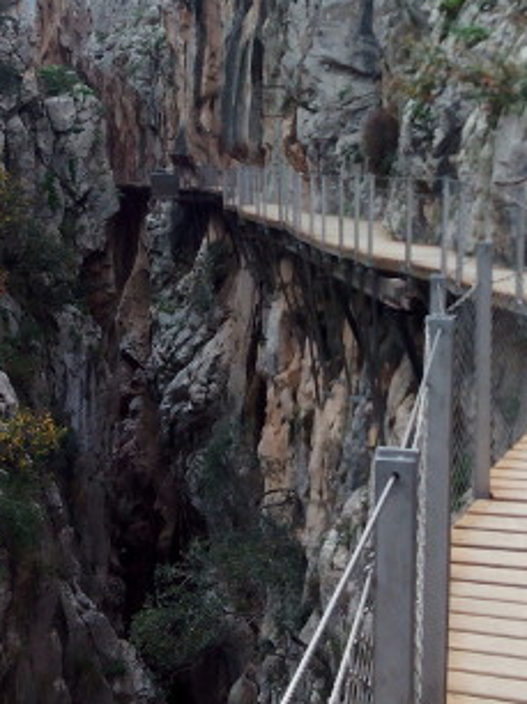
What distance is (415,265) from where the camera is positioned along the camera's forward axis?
12.0 metres

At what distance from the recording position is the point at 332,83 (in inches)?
894

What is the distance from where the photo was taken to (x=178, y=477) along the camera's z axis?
1090 inches

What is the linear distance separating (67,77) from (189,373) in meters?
9.21

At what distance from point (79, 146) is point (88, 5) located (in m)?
19.0

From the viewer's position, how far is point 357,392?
15.9 meters

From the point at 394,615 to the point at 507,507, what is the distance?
117 inches

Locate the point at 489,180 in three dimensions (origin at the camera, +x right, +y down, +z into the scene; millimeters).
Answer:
(3352, -2549, 14767)

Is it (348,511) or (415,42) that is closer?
(348,511)

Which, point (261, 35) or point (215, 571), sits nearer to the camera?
point (215, 571)

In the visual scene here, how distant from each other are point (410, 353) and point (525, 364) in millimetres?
5381

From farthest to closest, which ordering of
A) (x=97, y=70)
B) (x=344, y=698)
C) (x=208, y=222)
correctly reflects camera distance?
(x=97, y=70)
(x=208, y=222)
(x=344, y=698)

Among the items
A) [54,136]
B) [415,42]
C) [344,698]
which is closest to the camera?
[344,698]

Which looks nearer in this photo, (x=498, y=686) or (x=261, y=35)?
(x=498, y=686)

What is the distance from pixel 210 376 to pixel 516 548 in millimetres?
22144

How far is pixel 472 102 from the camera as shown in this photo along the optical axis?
16.1 m

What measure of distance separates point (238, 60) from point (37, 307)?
13.1 m

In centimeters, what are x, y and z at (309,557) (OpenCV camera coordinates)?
(75, 329, 1704)

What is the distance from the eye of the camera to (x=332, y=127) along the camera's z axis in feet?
74.9

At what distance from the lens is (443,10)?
59.3 ft

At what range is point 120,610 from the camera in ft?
80.1

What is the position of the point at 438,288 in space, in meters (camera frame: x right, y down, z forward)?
(0.83, -0.31, 4.78)

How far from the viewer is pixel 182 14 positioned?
3734 centimetres
